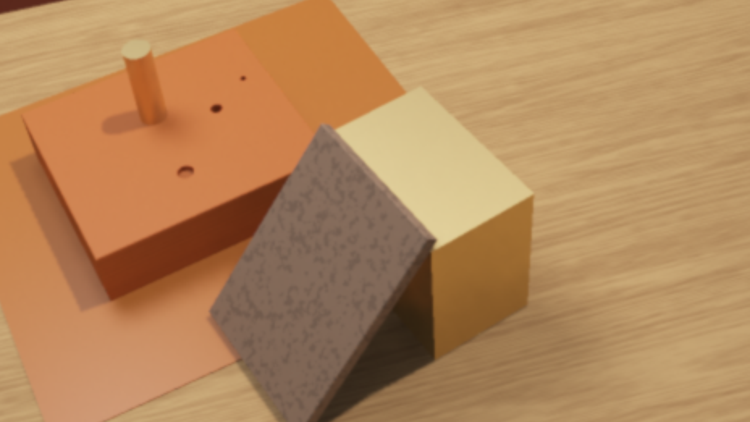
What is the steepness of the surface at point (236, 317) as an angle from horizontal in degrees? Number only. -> 49
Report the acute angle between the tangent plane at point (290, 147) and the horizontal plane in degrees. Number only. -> 0
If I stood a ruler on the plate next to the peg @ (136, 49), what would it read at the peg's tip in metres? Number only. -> 0.054
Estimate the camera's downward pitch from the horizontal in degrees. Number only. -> 49
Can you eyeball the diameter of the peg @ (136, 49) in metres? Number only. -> 0.017
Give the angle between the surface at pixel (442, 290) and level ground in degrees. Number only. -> 90
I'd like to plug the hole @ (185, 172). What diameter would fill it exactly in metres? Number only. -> 0.010
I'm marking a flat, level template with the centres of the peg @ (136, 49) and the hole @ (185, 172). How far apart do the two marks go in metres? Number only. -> 0.054
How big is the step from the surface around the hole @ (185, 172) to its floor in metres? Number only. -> 0.004
